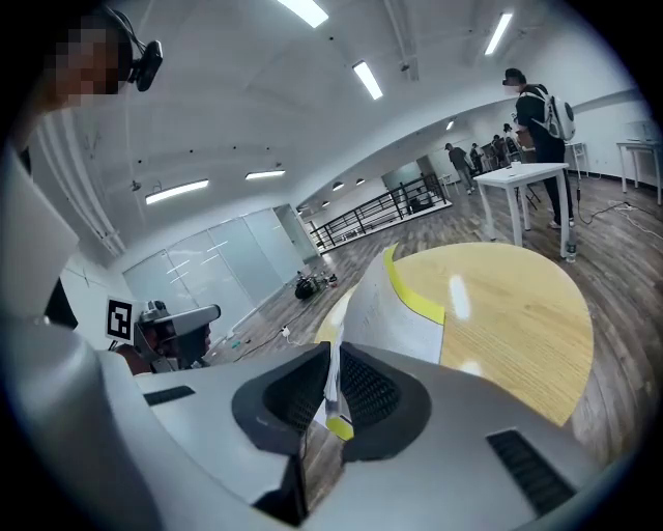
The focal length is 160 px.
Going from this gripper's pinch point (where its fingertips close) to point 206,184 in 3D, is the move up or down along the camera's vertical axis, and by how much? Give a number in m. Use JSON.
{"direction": "up", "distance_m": 1.704}

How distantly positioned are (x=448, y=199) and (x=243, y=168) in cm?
614.9

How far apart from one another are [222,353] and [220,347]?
0.40m

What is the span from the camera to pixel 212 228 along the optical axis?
3328mm

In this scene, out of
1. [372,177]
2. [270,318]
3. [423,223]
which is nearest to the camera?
[270,318]

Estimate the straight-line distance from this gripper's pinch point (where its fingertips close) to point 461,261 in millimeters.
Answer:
449

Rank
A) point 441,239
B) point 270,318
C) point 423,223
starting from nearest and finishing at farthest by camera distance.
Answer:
point 441,239 → point 270,318 → point 423,223

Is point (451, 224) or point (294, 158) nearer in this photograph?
point (451, 224)

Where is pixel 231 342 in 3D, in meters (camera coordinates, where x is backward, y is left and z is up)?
(-2.646, 2.087, -1.484)

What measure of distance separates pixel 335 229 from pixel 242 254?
3.36 m

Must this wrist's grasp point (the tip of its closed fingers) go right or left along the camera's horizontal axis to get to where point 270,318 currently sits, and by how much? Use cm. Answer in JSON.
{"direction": "left", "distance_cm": 122.0}

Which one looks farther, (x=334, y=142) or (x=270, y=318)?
(x=334, y=142)

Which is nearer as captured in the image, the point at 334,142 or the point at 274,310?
the point at 274,310

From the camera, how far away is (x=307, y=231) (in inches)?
224.95

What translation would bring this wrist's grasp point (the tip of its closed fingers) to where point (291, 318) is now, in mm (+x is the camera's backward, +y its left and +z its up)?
(-2237, 681, -731)

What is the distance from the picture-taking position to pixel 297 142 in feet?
12.74

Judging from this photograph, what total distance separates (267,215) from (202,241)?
212.8cm

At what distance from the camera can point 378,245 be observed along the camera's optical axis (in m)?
3.50

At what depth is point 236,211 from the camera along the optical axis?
3.87 m

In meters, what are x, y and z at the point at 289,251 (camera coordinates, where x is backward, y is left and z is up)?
(-4.998, 1.507, 0.559)

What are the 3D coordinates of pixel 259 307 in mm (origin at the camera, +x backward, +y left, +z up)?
(-3848, 2008, -1024)

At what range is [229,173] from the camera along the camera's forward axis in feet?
11.20

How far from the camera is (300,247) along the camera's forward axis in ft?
18.90

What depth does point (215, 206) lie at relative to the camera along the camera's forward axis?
3.44m

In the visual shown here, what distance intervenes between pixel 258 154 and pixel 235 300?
391.4 centimetres

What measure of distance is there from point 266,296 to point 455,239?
436.9 cm

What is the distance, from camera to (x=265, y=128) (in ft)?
9.09
